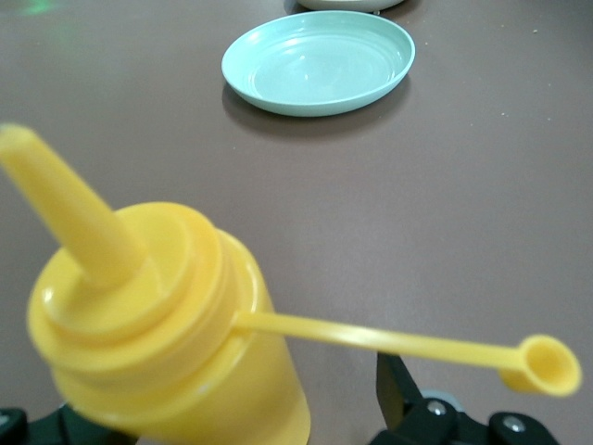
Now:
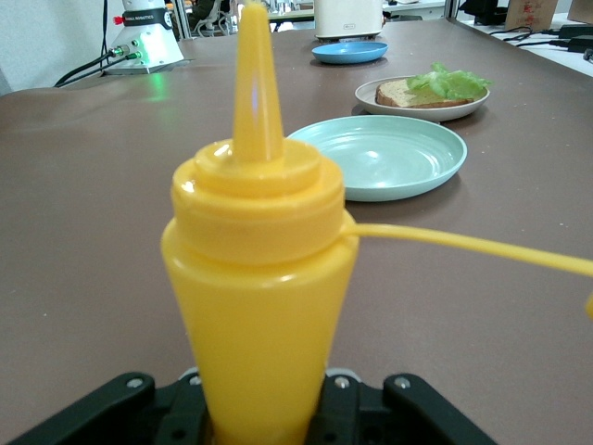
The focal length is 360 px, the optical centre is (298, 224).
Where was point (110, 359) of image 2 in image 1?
hidden
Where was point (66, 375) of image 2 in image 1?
hidden
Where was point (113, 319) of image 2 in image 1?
hidden
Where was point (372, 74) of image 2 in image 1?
out of view
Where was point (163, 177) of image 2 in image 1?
[101, 115]
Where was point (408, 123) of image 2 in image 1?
[351, 18]
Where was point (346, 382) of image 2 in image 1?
on the gripper
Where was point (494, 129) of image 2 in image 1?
[434, 14]
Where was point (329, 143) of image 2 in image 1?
[273, 50]
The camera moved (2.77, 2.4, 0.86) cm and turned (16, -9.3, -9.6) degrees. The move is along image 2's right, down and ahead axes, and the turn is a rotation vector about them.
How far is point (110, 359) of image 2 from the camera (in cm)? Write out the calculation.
Same point in image 1: hidden, so can't triangulate
Depth ≈ 21.8 cm
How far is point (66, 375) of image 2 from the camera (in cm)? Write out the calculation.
Same point in image 1: hidden, so can't triangulate
Depth ≈ 21.1 cm
